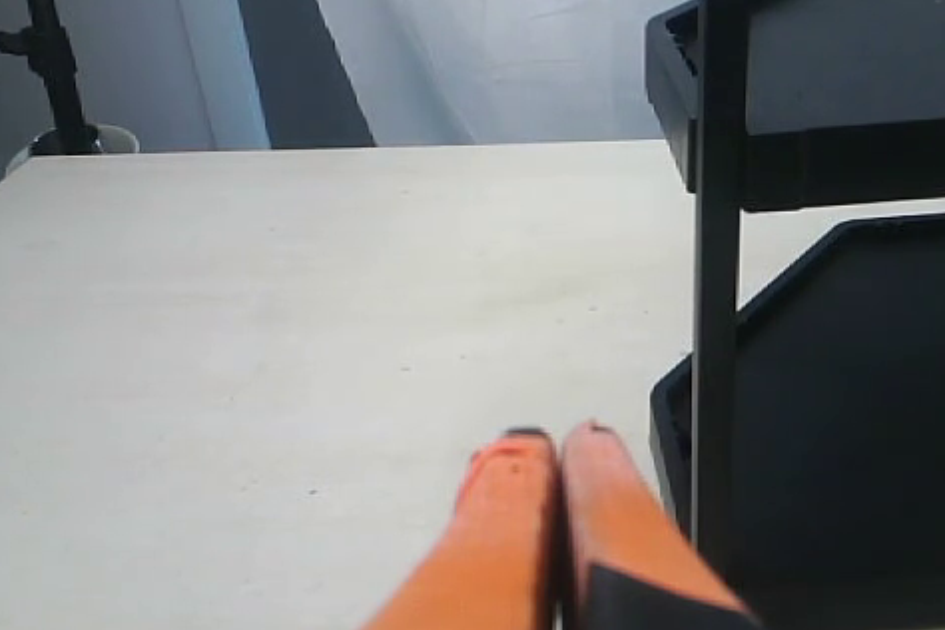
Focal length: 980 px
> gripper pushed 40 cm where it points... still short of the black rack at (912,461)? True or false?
false
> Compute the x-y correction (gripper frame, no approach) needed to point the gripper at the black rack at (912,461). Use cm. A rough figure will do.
14 cm right and 15 cm down
